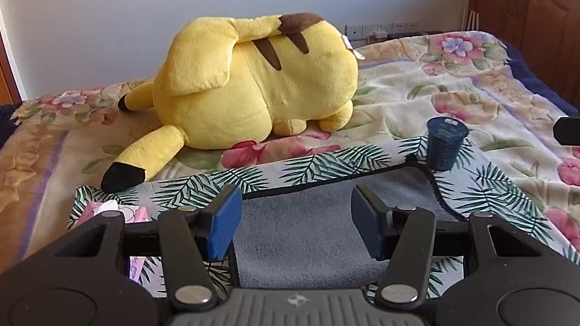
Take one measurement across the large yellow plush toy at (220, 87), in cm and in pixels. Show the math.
Physical size ~ 22.9 cm
Edges: (201, 18), (236, 142)
Size in the image = sqrt((236 - 201)**2 + (142 - 18)**2) = 129 px
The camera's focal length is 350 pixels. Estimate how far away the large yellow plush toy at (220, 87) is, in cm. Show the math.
Distance = focal length * physical size / size in the image = 350 * 22.9 / 129 = 62.1 cm
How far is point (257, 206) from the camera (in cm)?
45.8
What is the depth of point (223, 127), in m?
0.585
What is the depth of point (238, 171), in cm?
53.4
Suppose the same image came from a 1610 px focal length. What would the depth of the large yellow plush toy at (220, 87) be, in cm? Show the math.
Distance = focal length * physical size / size in the image = 1610 * 22.9 / 129 = 285.8 cm
